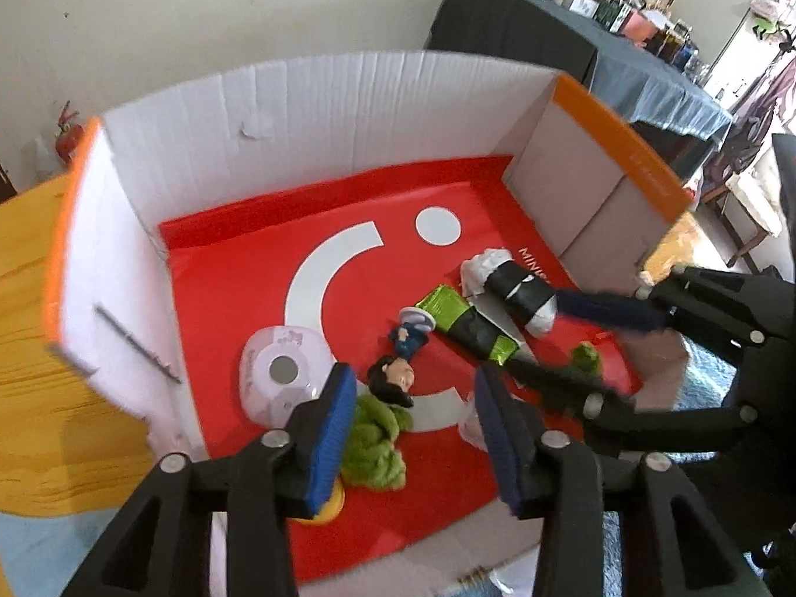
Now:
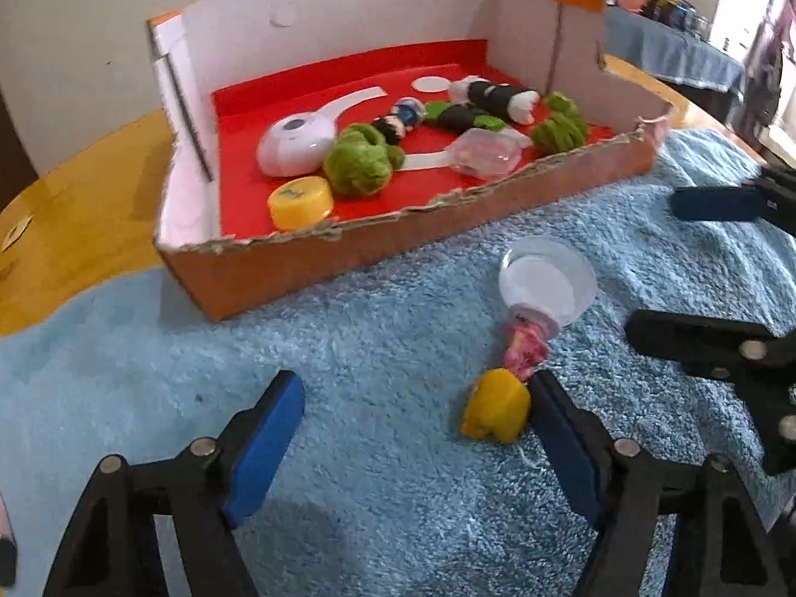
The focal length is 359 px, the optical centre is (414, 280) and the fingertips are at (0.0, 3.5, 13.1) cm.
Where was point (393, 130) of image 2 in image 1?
[407, 392]
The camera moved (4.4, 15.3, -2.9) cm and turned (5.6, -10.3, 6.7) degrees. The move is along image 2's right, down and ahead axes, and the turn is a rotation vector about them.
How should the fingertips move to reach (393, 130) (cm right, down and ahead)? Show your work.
In image 1: (407, 392)
Lens distortion: small
Corrected for the turn = (407, 392) rotated by (-5.6, 10.3, -6.7) degrees = (489, 430)
Disparity in y = 430 − 130 = 300 px
Pixels from centre = 430 − 280 = 150 px
Depth = (focal length × move down − pixels from centre × move ahead) / disparity = (359 × 15.3 − 150 × (-2.9)) / 300 = (5492.7 − (-435)) / 300 = 5927.7 / 300 = 19.8 cm
Right of the camera ≈ -1.2 cm
Down from the camera ≈ -8.8 cm
Offset = (right, down, depth) − fingertips = (-1.2, -8.8, 19.8) − (0.0, 3.5, 13.1) = (-1.2, -12.3, 6.7) cm
Is that point where the fingertips would close? no
